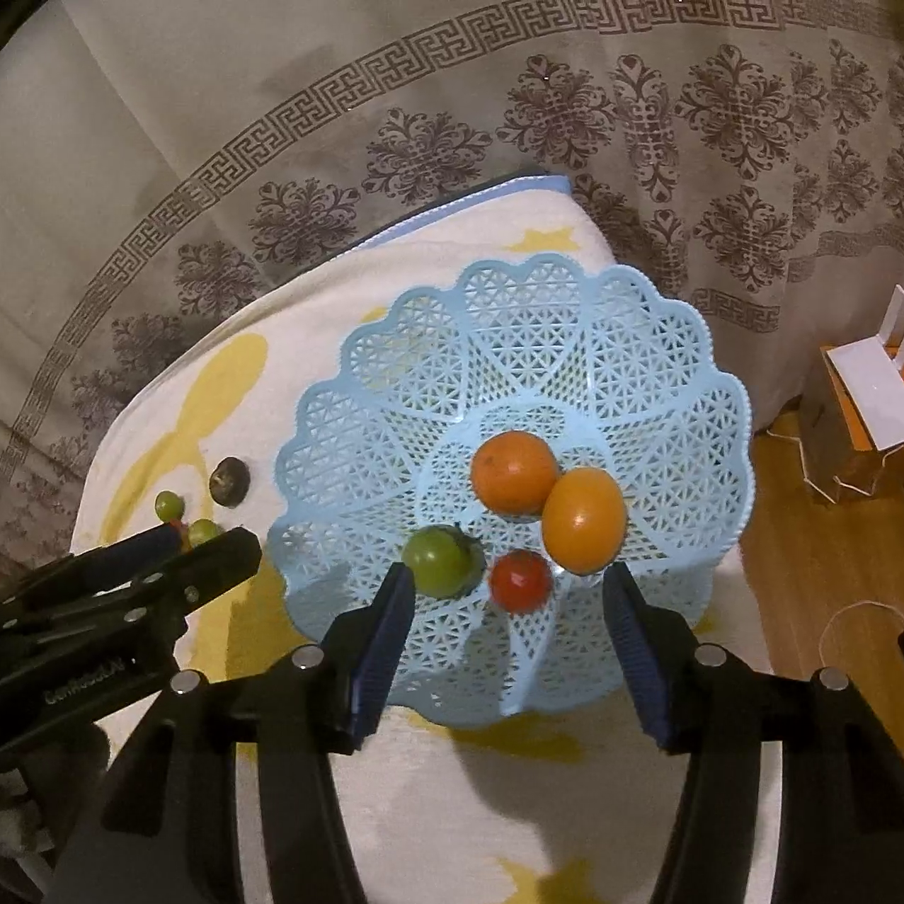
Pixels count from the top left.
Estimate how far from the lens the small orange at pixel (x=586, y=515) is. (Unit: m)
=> approximately 0.166 m
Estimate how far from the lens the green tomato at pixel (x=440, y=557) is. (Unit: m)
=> approximately 0.179 m
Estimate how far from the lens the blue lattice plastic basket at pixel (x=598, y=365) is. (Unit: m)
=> approximately 0.214 m
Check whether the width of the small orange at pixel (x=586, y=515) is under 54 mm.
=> yes
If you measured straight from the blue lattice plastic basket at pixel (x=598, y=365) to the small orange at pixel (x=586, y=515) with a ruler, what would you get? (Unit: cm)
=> approximately 8.6 cm
